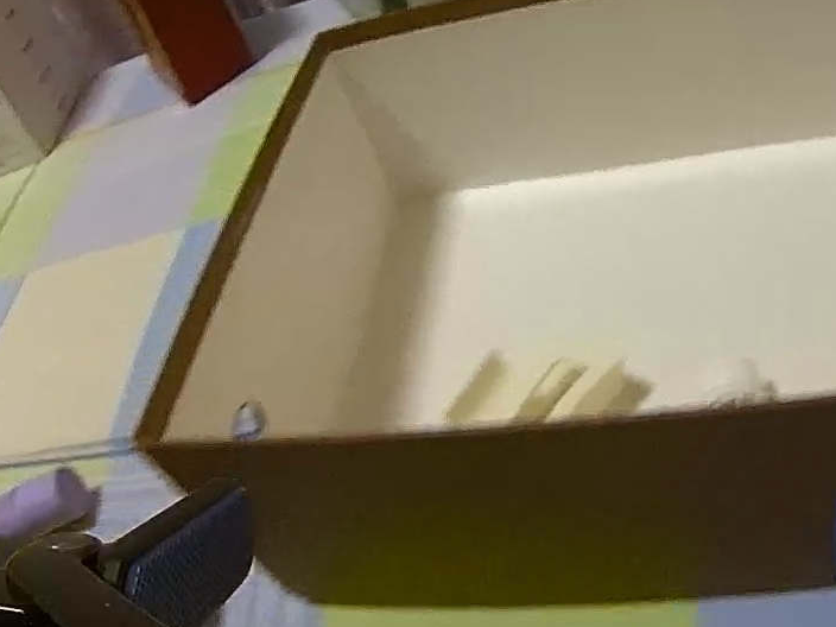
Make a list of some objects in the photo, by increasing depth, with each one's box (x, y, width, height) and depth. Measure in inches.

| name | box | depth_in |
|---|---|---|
| small beige plastic object | [551, 361, 77, 58] | 14.8 |
| small beige plastic object | [513, 359, 74, 61] | 15.0 |
| small beige plastic object | [444, 350, 64, 75] | 15.4 |

